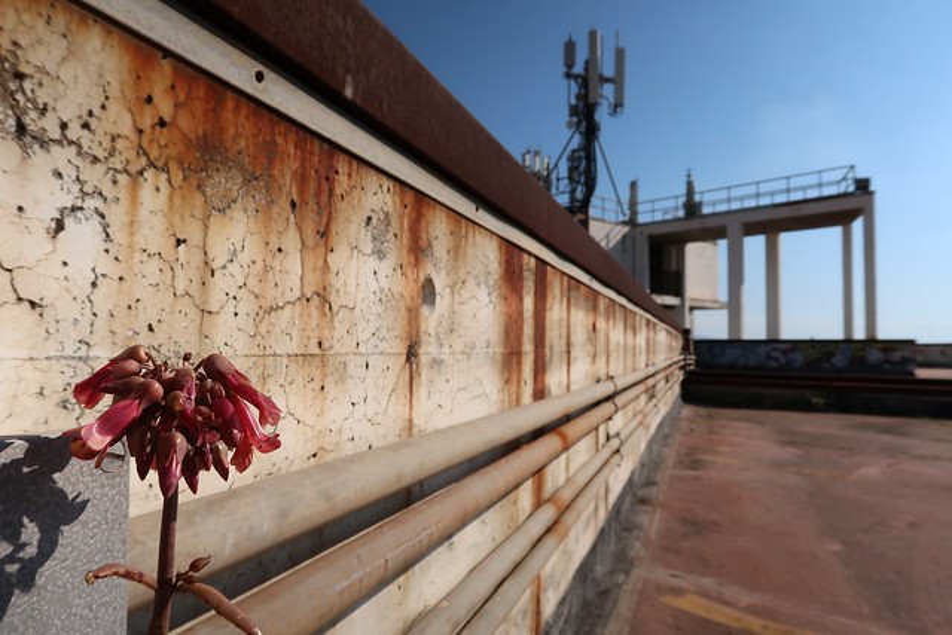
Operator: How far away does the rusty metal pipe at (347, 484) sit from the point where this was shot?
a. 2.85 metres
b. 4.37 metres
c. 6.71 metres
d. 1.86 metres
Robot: d
